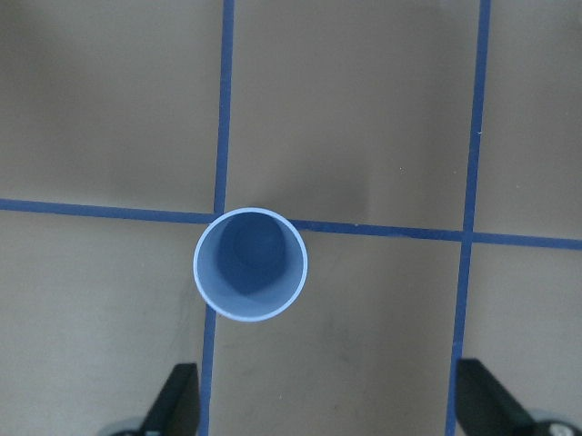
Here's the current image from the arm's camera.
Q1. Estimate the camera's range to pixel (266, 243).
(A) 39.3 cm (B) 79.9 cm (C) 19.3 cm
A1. (A)

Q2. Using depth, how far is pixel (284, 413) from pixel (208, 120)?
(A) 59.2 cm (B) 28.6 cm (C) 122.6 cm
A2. (B)

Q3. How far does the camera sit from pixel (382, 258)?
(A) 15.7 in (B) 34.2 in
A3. (A)

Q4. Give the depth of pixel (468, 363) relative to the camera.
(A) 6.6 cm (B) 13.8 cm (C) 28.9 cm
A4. (B)

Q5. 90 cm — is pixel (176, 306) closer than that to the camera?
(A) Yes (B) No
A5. (A)

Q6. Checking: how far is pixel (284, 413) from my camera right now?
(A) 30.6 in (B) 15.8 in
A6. (B)

